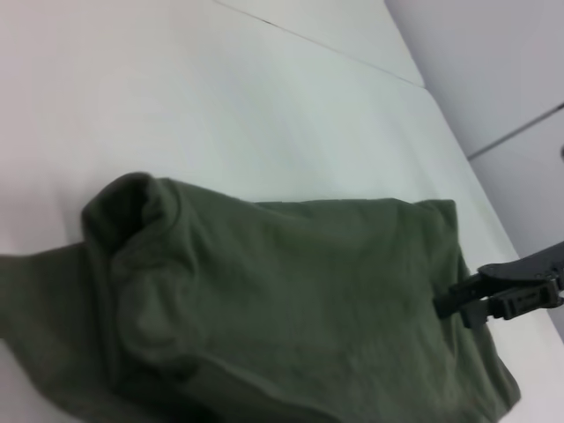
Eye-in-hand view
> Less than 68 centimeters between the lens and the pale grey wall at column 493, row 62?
No.
